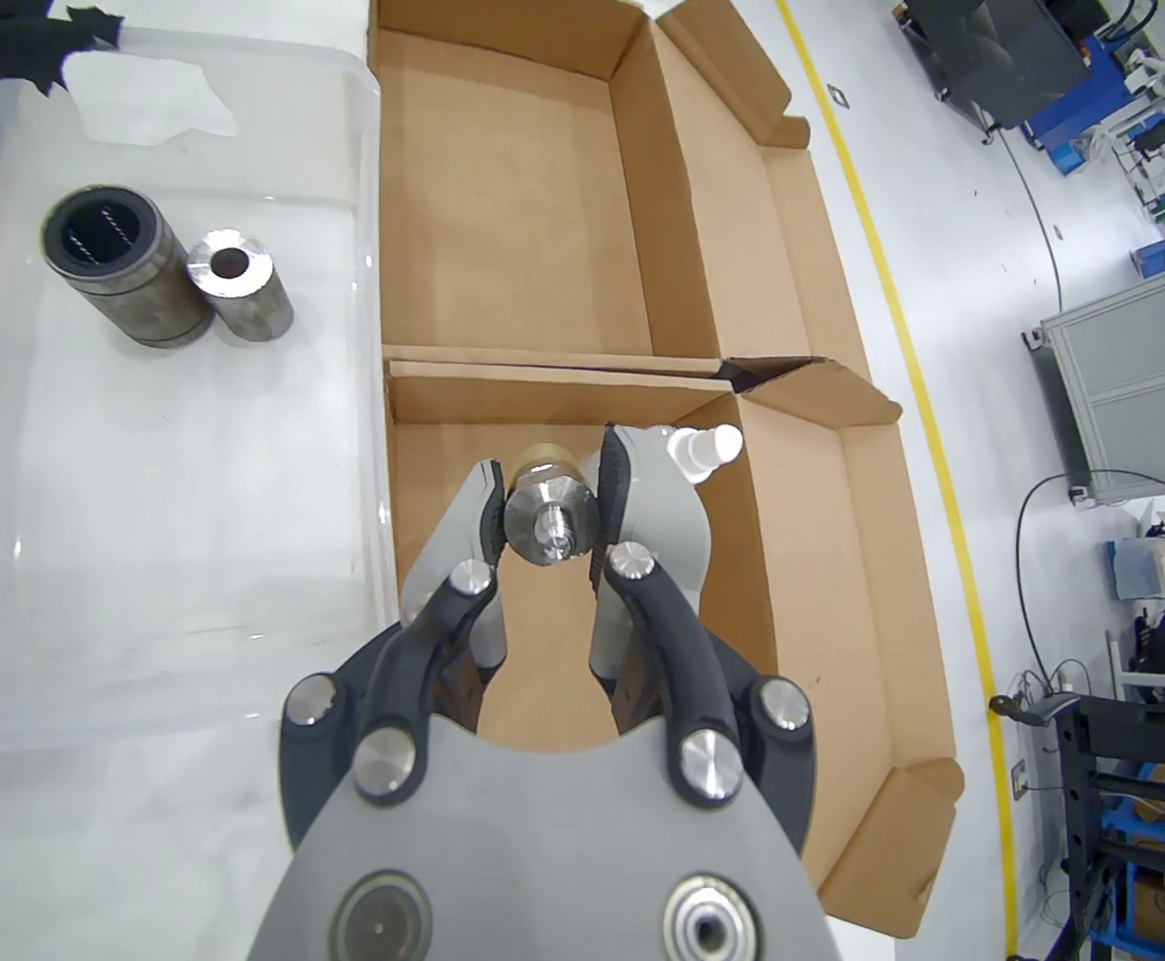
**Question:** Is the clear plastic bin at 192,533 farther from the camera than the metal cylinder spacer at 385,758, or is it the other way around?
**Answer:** the clear plastic bin

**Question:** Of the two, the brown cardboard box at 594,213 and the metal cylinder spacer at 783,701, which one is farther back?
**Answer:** the brown cardboard box

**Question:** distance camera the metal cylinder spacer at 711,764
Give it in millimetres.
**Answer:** 55 mm

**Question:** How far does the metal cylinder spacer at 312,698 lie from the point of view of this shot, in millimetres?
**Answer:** 71 mm

